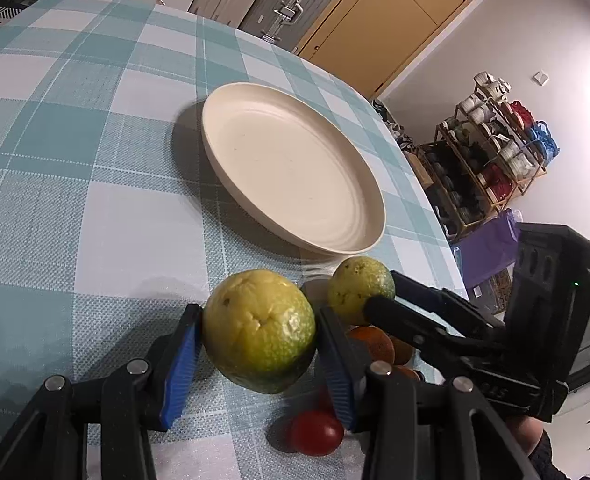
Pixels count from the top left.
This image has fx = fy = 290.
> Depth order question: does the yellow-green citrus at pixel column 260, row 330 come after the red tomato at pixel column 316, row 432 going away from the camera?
No.
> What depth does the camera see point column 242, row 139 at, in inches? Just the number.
10.9
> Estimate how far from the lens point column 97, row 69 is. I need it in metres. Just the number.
0.213
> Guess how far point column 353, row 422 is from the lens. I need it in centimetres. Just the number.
6.6
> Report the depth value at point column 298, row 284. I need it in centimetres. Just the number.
23.5
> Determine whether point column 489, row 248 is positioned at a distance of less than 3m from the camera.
Yes.
